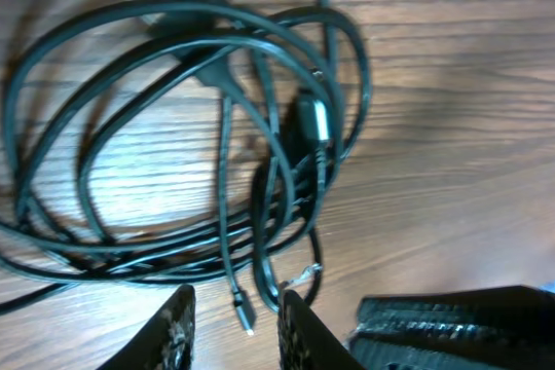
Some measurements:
> In which direction and by how much should the end effector translate sideways to align with the plug at 245,309 (cm)?
0.2 cm right
> In the robot's wrist image, does the tool tip move up or down to aim at the plug at 245,309?
Down
> If we only count the gripper's forward direction, how far is the plug at 245,309 from the fingertips (cm)?
Roughly 7.3 cm
